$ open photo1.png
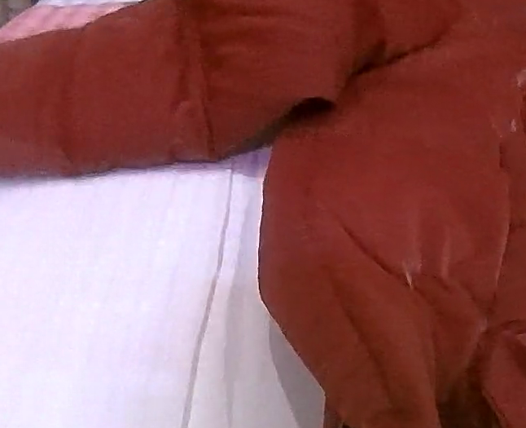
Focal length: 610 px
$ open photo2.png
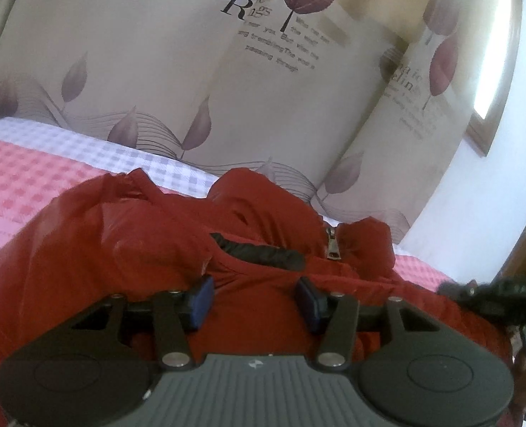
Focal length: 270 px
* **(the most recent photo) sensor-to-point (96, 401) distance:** 1.5 in.
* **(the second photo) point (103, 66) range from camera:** 13.2 in.
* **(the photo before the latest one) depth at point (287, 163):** 11.3 in.
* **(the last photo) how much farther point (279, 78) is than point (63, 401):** 12.4 in.
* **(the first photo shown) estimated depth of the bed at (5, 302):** 10.7 in.
